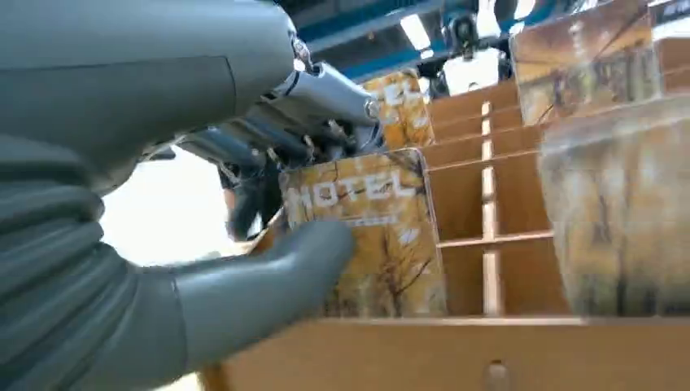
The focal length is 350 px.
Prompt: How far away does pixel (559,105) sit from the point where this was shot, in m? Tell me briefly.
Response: Roughly 0.136 meters.

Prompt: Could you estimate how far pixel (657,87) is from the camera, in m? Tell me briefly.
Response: 0.127 meters from the camera.

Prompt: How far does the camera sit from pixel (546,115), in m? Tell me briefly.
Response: Approximately 0.138 meters.

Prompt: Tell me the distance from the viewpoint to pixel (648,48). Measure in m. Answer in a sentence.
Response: It's 0.125 meters away.

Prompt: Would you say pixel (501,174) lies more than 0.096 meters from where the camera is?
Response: yep

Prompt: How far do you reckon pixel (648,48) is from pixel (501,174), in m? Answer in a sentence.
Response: The distance is about 0.073 meters.

